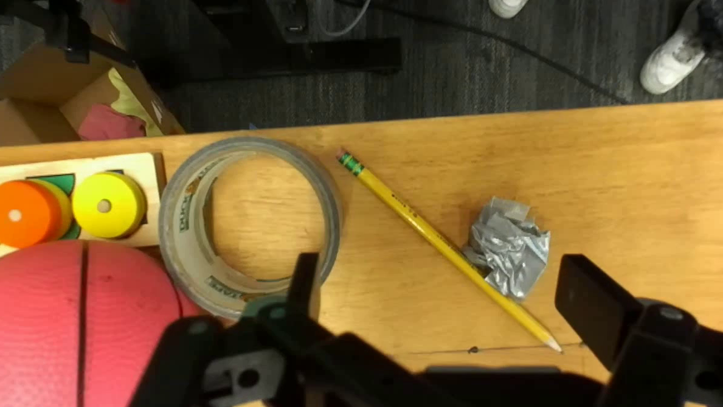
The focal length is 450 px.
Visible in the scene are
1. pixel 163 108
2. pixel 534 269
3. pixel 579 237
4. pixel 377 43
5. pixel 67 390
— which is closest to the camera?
pixel 67 390

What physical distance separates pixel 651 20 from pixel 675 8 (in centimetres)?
6.4

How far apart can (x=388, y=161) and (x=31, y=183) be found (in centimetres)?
19.1

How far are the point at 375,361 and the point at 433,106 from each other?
3.555 feet

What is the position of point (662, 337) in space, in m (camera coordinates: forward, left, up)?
(0.104, -0.070, -0.031)

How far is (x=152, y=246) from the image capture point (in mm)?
262

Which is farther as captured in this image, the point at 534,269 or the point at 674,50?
the point at 674,50

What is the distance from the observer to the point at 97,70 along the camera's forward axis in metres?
1.040

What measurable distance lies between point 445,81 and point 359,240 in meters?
0.934

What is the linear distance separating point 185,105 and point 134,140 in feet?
3.075

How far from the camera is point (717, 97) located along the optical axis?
3.735 feet

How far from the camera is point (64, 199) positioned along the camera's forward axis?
24.3 centimetres

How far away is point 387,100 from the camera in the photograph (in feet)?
3.670

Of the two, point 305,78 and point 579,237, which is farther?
point 305,78

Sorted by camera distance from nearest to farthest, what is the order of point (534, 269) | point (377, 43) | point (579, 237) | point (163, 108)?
point (534, 269), point (579, 237), point (163, 108), point (377, 43)

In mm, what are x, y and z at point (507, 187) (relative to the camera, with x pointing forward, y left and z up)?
(266, -87, 10)

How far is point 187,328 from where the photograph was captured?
0.105 meters

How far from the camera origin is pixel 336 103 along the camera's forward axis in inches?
43.95

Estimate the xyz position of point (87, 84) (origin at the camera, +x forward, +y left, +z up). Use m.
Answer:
(1.064, 0.656, 0.286)

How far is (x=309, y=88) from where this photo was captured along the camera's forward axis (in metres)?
1.112

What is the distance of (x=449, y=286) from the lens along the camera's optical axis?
27.2 centimetres

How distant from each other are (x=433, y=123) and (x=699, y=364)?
0.586 ft

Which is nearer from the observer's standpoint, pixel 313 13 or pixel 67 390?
pixel 67 390
